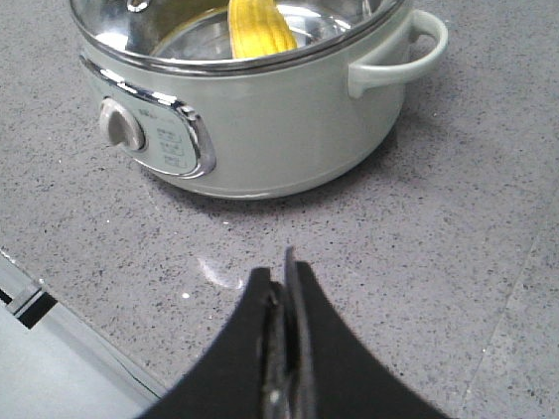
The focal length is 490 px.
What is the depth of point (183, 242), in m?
0.363
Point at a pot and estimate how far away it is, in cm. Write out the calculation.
Pixel: (276, 132)
Opposite edges: (86, 70), (429, 70)
Apparent span = 429 − 86 = 343 px
Physical span ≈ 21.5 cm
Depth = focal length × physical span ÷ apparent span = 490 × 21.5 ÷ 343 = 30.7 cm
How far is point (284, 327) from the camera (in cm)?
9.7
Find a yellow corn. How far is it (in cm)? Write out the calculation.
Pixel: (258, 26)
Opposite edges: (229, 24), (281, 13)
Apparent span = √((281 − 229)² + (24 − 13)²) = 53 px
Physical span ≈ 4.3 cm
Depth = focal length × physical span ÷ apparent span = 490 × 4.3 ÷ 53 = 39.8 cm
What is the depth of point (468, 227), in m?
0.350
